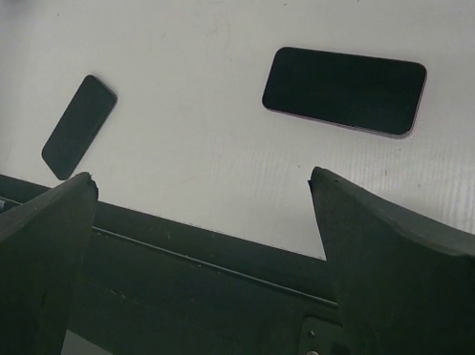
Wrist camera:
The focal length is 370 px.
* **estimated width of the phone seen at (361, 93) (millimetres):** 69
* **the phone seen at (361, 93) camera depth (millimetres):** 349
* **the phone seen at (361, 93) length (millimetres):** 144
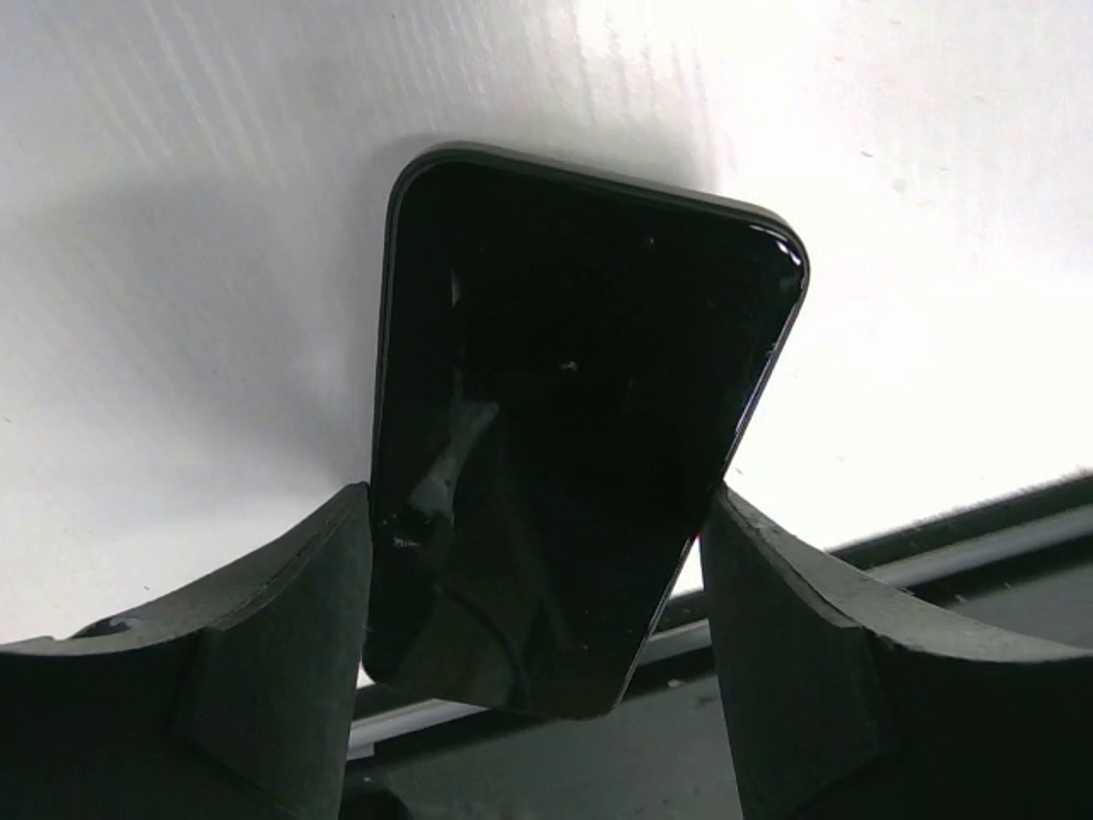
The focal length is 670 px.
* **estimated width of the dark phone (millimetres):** 66
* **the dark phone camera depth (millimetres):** 113
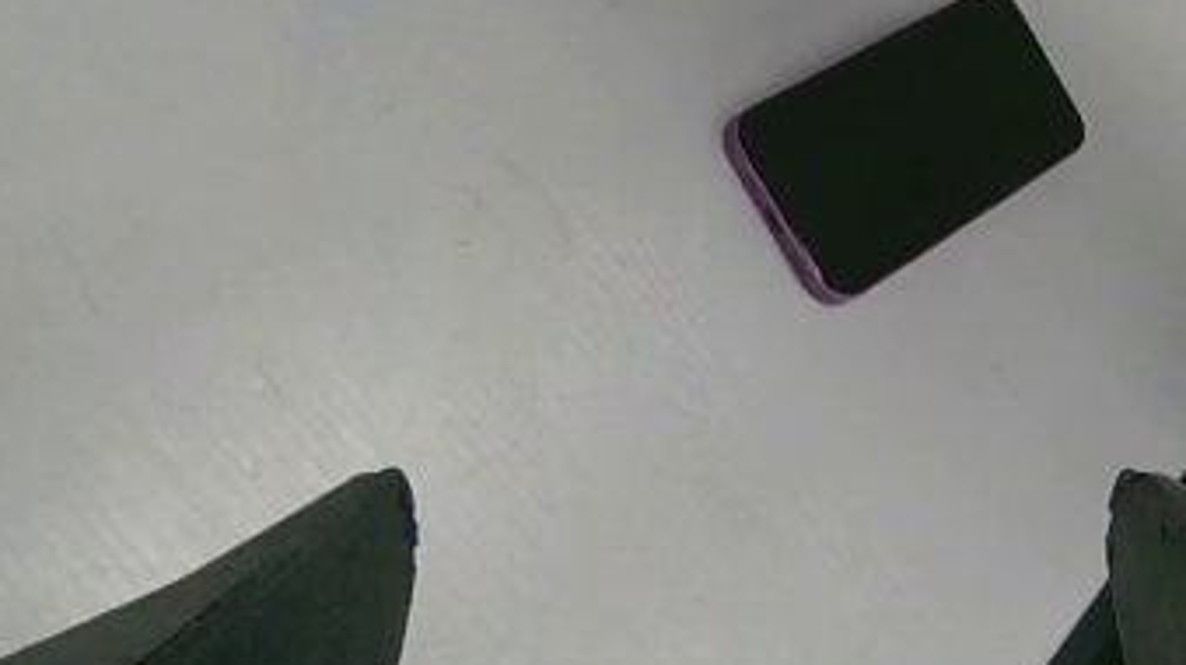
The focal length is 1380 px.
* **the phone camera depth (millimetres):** 477
